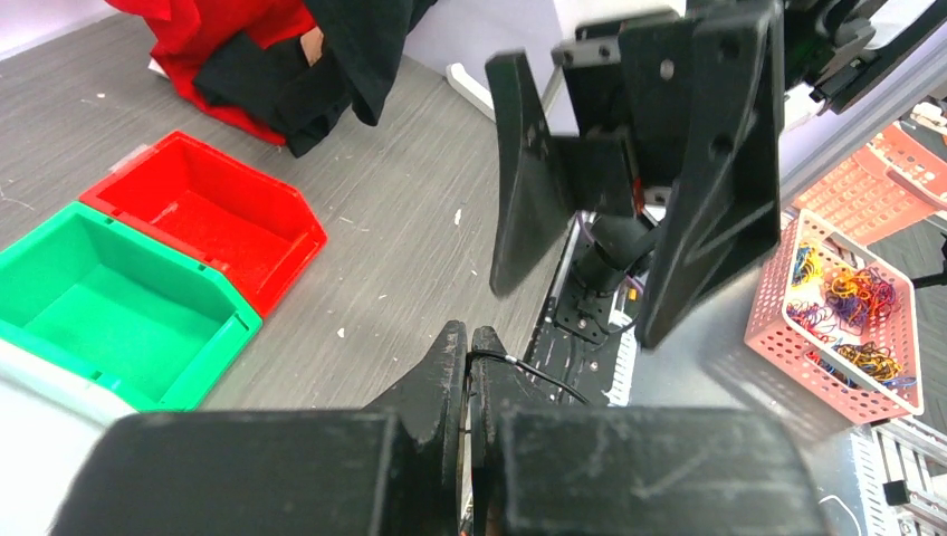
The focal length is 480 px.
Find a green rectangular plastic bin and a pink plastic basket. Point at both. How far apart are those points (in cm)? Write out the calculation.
Green rectangular plastic bin: at (116, 307), depth ~ 44.7 cm
Pink plastic basket: at (784, 343), depth ~ 65.4 cm
Gap in the image plane ~ 76.2 cm
Depth gap = 65.4 - 44.7 = 20.7 cm
Total distance = sqrt(gap in the image plane**2 + depth gap**2) = sqrt(76.2**2 + 20.7**2) = 79.0 cm
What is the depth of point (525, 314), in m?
0.60
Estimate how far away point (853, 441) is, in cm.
65.8
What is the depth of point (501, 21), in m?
0.77
